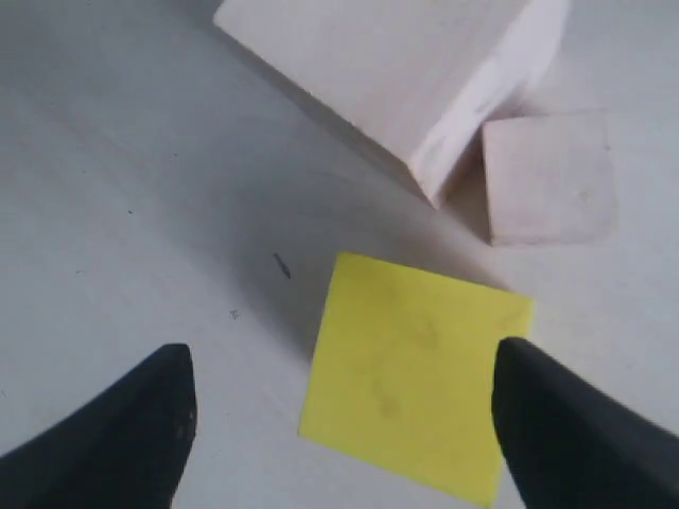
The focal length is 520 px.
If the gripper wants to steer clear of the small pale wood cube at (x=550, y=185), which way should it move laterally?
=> Left
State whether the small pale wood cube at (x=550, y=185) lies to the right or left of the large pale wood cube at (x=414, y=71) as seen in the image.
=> Right
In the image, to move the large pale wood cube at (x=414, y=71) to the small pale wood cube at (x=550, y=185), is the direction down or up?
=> Down
